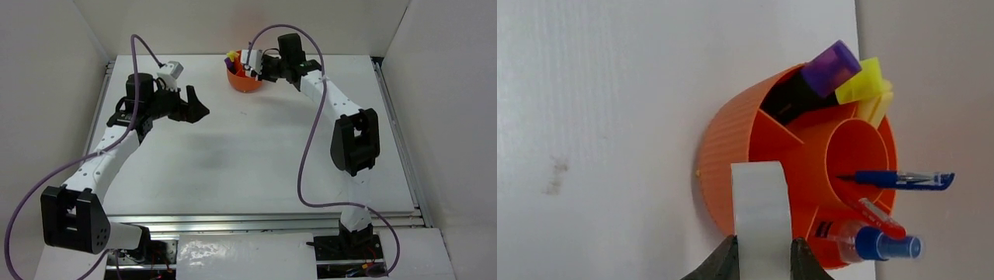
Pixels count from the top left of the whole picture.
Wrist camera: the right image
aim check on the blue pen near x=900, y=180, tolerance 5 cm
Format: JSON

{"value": false}

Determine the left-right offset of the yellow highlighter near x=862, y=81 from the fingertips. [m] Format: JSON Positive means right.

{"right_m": 0.062}

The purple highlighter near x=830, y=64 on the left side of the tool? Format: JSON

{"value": false}

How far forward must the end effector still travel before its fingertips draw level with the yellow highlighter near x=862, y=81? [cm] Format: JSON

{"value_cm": 15.3}

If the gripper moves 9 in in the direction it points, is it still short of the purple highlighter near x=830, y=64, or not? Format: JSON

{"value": false}

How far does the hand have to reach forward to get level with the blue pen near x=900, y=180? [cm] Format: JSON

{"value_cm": 9.6}

